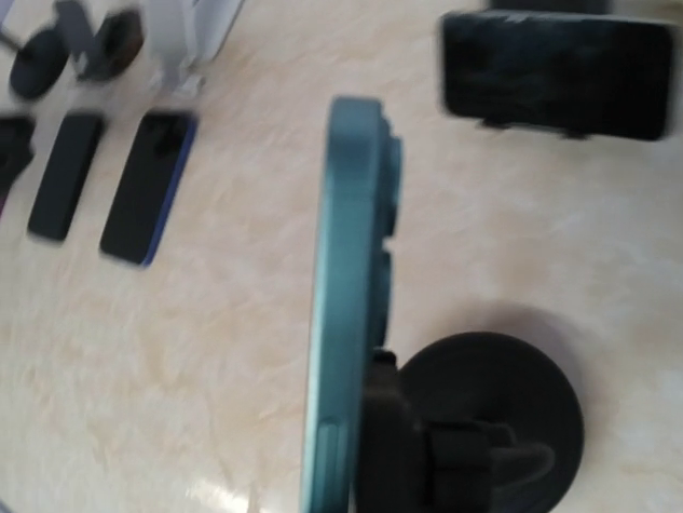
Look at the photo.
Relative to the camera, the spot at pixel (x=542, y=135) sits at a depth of 13.5 inches.
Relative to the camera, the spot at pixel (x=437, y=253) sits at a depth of 14.0 inches.
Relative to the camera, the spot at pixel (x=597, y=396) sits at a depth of 11.5 inches.
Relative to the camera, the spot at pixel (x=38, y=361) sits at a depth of 19.7 inches.
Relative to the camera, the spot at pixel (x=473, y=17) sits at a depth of 12.4 inches.
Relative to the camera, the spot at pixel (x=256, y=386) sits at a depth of 15.3 inches.
